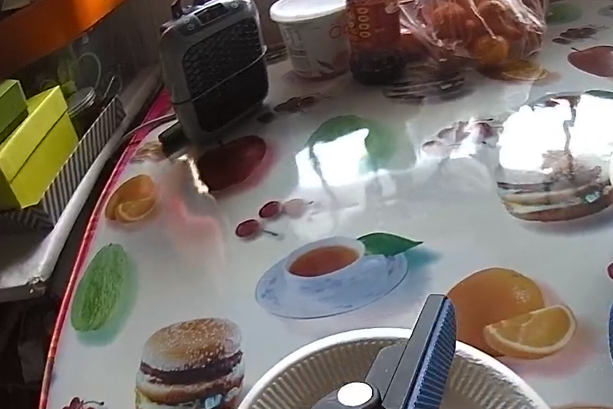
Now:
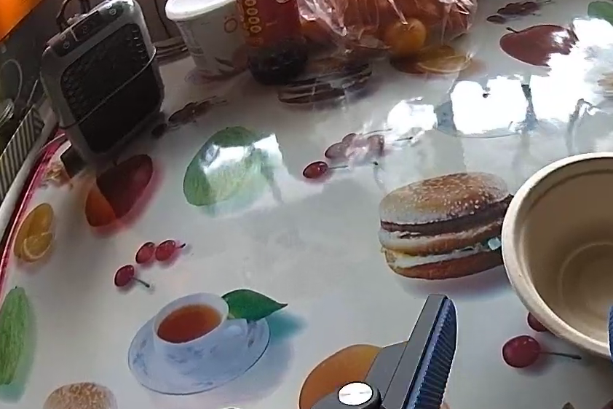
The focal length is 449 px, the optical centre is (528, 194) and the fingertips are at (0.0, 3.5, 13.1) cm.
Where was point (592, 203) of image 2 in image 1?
out of view
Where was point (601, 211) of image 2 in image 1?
out of view
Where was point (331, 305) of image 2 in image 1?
[461, 242]
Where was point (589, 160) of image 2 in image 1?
out of view
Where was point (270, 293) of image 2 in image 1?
[405, 234]
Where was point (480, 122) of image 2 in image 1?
[562, 116]
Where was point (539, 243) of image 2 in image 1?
out of view
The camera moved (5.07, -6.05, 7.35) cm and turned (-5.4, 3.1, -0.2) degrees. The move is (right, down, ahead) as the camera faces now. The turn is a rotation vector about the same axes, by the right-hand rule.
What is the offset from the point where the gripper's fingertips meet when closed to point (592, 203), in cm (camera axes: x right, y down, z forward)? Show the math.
Match in image 1: out of view, so can't triangulate
Estimated depth ≈ 26.6 cm
Right of the camera = (x − centre x) × depth ÷ focal length = (592 − 528) × 26.6 ÷ 449 = 3.8 cm
Down from the camera = (y − centre y) × depth ÷ focal length = (203 − 194) × 26.6 ÷ 449 = 0.5 cm
From the fingertips = (right, down, depth) − fingertips = (3.8, 0.5, 26.6) − (0.0, 3.5, 13.1) = (3.8, -3.0, 13.5) cm
Between the fingers? no
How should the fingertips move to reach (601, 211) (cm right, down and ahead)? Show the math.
Match in image 1: out of view, so can't triangulate
Estimated depth ≈ 26.9 cm
Right of the camera = (x − centre x) × depth ÷ focal length = (601 − 528) × 26.9 ÷ 449 = 4.4 cm
Down from the camera = (y − centre y) × depth ÷ focal length = (211 − 194) × 26.9 ÷ 449 = 1.0 cm
From the fingertips = (right, down, depth) − fingertips = (4.4, 1.0, 26.9) − (0.0, 3.5, 13.1) = (4.4, -2.5, 13.8) cm
Between the fingers? no
